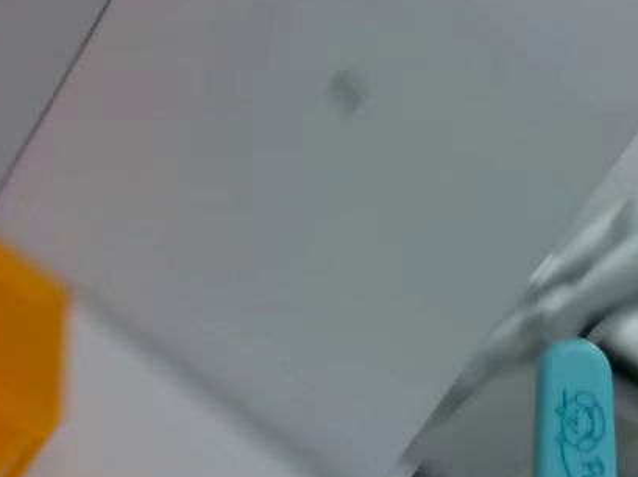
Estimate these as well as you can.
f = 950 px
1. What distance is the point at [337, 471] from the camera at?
79.5 cm
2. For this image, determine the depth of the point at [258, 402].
79.5 cm
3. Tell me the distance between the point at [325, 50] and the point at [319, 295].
19.6 cm
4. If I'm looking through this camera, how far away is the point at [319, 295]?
77.5 cm
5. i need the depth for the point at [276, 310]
78.2 cm
